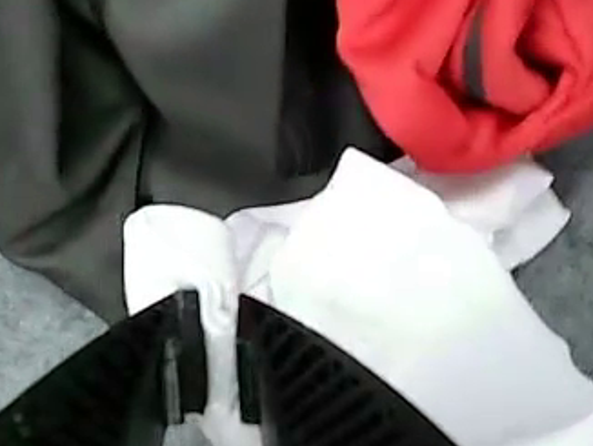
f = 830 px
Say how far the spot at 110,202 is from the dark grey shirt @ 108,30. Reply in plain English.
The distance from the spot at 110,202 to the dark grey shirt @ 108,30 is 4.9 centimeters.
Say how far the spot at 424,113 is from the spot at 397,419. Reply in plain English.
The distance from the spot at 424,113 to the spot at 397,419 is 8.1 centimeters.
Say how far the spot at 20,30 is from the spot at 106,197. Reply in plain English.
The distance from the spot at 20,30 to the spot at 106,197 is 5.2 centimeters.
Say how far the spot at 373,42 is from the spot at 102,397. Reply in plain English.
The distance from the spot at 373,42 to the spot at 102,397 is 9.1 centimeters.
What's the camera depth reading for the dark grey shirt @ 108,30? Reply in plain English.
From where the picture was taken, the dark grey shirt @ 108,30 is about 20.9 centimeters away.
